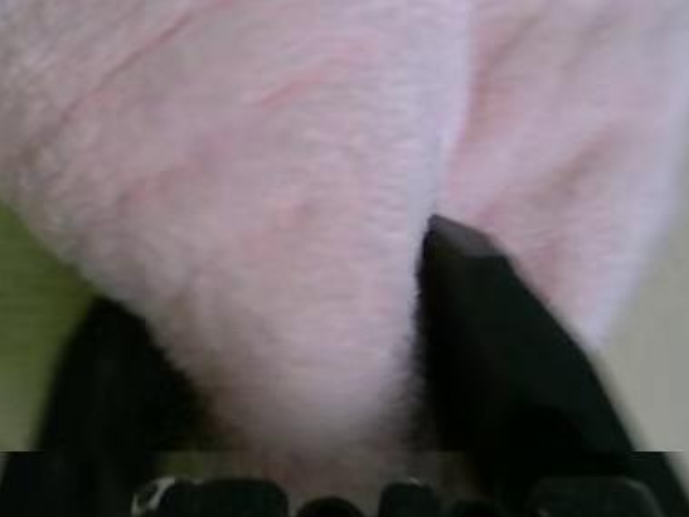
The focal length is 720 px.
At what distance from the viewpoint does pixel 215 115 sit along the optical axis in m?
0.09

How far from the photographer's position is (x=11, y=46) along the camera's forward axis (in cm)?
8.7

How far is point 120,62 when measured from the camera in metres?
0.09

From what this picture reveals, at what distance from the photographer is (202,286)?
0.303 ft

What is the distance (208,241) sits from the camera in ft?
0.30

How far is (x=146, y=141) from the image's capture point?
9.0cm

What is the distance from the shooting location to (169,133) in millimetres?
90

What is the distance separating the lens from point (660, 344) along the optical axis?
0.795ft

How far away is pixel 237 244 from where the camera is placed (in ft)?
0.30
